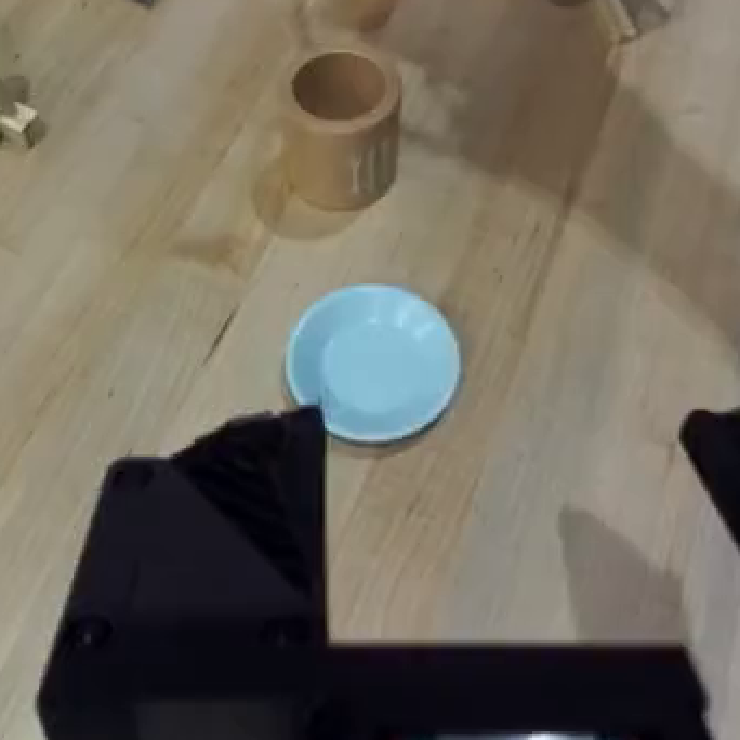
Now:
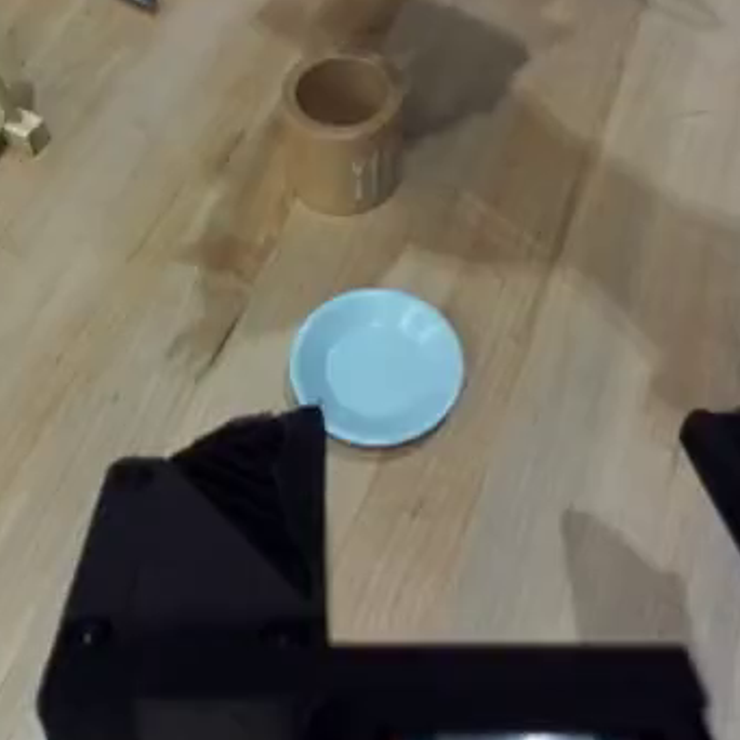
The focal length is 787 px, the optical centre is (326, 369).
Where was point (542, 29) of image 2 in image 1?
[543, 20]
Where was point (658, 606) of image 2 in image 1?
[654, 605]
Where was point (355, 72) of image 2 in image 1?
[353, 66]
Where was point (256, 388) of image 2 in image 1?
[252, 383]
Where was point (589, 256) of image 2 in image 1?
[586, 253]
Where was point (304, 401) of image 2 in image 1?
[302, 399]
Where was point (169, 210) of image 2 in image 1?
[165, 205]
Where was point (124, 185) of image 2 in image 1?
[120, 179]
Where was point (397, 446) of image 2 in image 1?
[393, 442]
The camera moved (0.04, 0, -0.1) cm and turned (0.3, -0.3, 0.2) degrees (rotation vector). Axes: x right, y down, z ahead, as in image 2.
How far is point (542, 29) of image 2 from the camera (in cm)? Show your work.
In image 1: (543, 20)
Lens distortion: small
Corrected for the turn = (543, 20) rotated by (-0.3, 0.3, -0.2) degrees = (546, 24)
Shift in y = 24 - 29 = -5 px, too small to triangulate
Depth by eye ≈ 46.3 cm
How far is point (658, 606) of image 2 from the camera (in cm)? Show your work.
In image 1: (654, 605)
Lens distortion: small
Corrected for the turn = (654, 605) rotated by (-0.3, 0.3, -0.2) degrees = (660, 609)
Shift in y = 609 - 606 = 3 px, too small to triangulate
Depth by eye ≈ 31.6 cm
